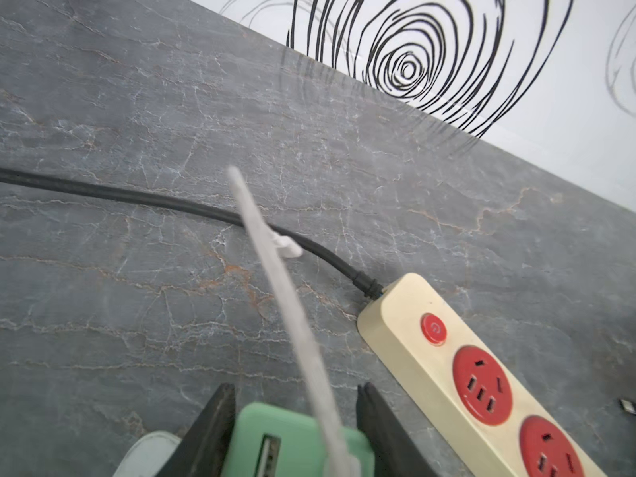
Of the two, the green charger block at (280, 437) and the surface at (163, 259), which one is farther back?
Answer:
The surface at (163, 259)
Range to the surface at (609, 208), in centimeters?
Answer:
About 40.2 cm
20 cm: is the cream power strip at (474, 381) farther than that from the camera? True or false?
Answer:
False
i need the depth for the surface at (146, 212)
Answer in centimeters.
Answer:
About 16.1 cm
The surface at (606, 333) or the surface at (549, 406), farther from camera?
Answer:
The surface at (606, 333)
